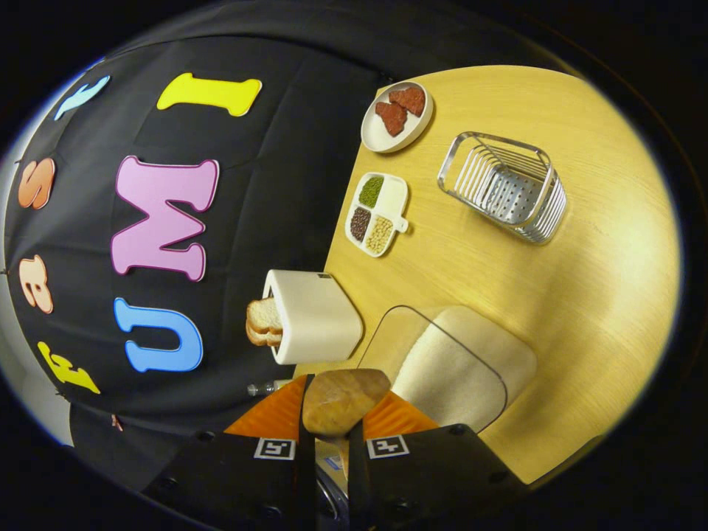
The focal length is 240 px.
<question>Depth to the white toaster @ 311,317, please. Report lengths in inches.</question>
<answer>15.2</answer>
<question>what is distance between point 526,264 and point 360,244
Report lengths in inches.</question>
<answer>12.5</answer>
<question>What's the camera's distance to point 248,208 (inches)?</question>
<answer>22.5</answer>
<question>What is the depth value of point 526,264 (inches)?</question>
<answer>8.4</answer>
